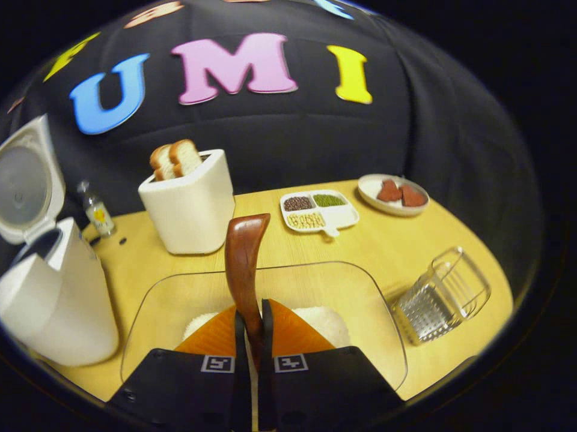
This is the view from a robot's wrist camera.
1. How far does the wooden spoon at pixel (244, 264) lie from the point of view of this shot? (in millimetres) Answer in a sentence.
The wooden spoon at pixel (244, 264) is at a depth of 89 mm.
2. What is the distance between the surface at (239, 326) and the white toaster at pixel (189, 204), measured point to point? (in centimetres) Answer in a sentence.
The real-world distance between the surface at (239, 326) and the white toaster at pixel (189, 204) is approximately 23.6 cm.
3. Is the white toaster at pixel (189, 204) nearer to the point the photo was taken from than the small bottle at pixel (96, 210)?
yes
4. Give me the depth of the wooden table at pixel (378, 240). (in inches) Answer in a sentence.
From where the picture was taken, the wooden table at pixel (378, 240) is about 13.2 in away.
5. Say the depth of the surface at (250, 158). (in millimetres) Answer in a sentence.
The surface at (250, 158) lies at roughly 577 mm from the camera.
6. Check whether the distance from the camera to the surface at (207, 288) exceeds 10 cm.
yes
